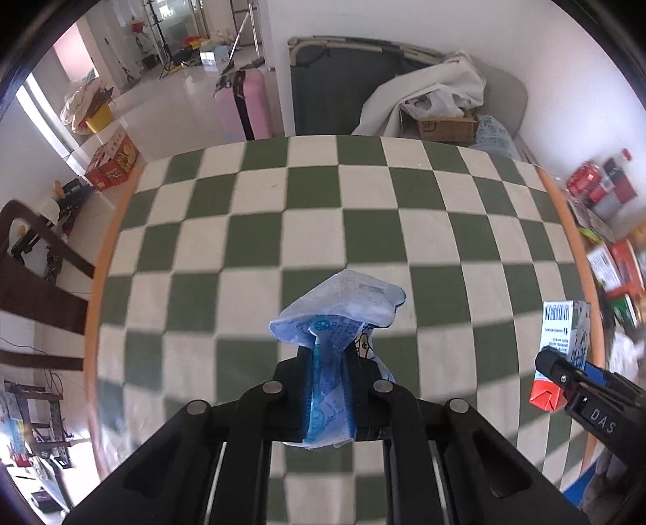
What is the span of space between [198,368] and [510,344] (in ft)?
1.312

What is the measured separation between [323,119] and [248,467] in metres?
1.146

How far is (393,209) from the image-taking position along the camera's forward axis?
1.064 feet

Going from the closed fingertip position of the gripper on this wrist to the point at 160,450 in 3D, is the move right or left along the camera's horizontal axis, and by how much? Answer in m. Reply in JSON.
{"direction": "left", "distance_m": 0.047}

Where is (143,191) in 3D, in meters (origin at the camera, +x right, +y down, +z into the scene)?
(-0.330, -0.153, 0.341)

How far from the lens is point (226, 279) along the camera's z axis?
0.287m

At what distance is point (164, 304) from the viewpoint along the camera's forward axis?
0.274 meters

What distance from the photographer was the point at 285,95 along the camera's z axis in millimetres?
880

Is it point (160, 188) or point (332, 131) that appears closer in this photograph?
point (160, 188)

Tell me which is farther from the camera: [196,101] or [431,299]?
[196,101]

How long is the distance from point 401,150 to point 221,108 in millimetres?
1027

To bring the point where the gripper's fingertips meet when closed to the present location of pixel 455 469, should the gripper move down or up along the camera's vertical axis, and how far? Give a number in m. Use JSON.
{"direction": "down", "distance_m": 0.020}

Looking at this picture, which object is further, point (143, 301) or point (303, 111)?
point (303, 111)

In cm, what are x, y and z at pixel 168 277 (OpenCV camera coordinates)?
(-21.1, 0.3, 28.6)

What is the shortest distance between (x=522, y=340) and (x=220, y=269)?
42.1cm

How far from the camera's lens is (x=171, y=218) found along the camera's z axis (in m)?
0.319

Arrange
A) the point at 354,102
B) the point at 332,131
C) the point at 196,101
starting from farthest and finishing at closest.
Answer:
the point at 196,101 > the point at 332,131 > the point at 354,102

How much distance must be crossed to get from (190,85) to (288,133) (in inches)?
78.78

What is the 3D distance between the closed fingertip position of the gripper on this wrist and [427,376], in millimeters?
183

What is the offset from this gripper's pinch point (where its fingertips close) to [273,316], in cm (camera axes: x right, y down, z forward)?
(-5.7, 1.1, 14.2)

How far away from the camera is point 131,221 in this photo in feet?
1.046

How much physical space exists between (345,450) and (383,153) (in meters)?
0.425

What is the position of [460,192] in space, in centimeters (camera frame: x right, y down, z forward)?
(22.0, -13.4, 34.1)

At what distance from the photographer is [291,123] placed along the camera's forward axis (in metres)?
1.019

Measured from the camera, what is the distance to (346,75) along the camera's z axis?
0.707 m

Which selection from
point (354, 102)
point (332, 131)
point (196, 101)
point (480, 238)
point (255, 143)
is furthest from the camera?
point (196, 101)

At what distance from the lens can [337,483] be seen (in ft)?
0.672
